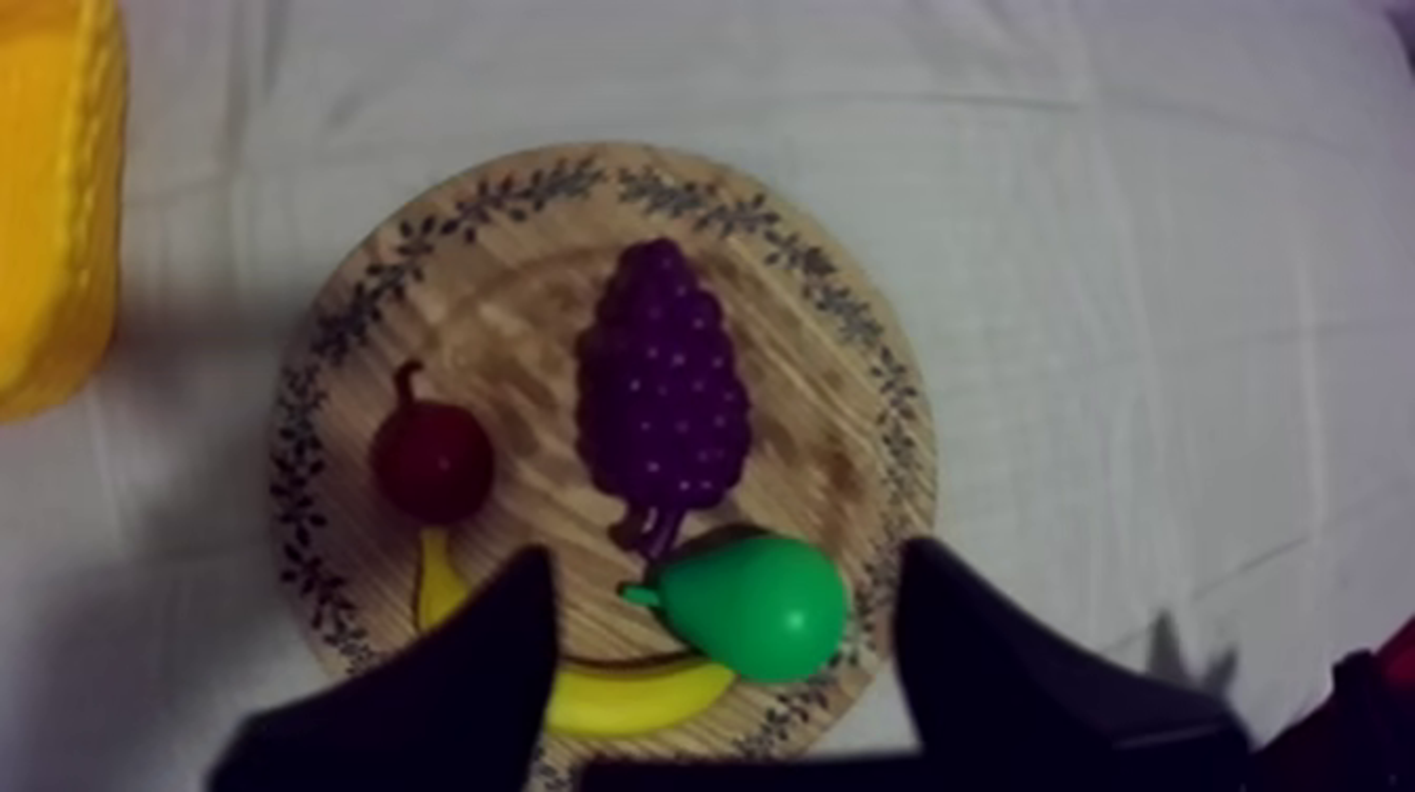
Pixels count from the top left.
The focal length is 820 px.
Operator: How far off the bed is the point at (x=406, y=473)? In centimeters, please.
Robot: 3.9
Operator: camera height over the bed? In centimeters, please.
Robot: 37.7
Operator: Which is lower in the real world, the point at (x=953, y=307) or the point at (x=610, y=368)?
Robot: point at (x=953, y=307)
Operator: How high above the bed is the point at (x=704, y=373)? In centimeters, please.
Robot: 5.0
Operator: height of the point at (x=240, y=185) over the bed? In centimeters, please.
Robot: 0.0
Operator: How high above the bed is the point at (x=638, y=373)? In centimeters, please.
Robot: 4.8
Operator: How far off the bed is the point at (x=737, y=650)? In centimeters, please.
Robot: 5.1
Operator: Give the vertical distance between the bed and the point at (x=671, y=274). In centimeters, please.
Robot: 4.1
